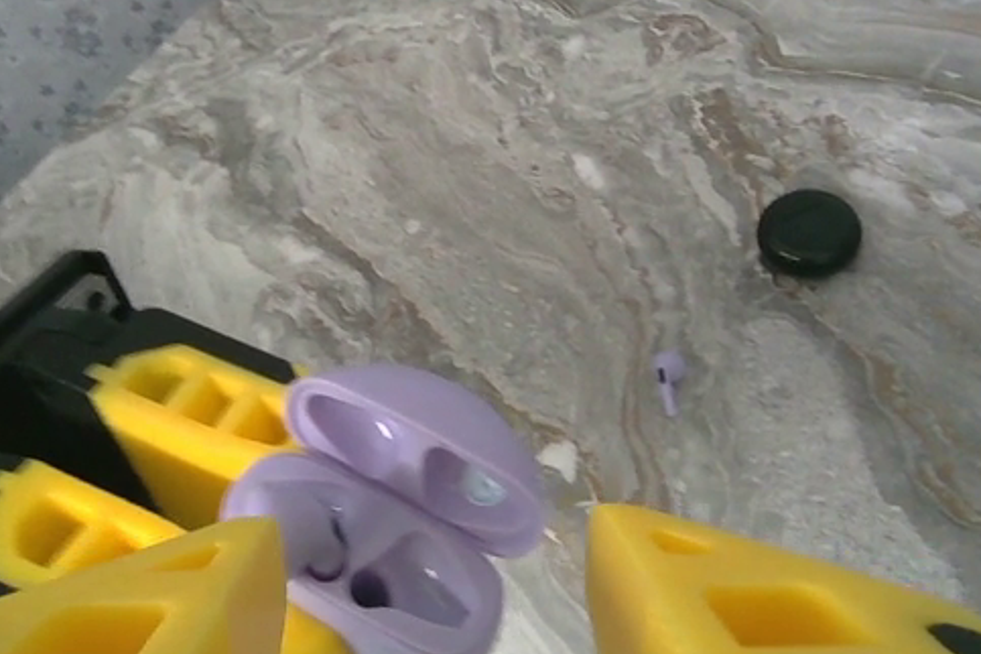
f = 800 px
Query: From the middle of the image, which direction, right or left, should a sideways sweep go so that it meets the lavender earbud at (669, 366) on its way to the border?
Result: Right
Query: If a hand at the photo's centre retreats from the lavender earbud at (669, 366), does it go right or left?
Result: Left
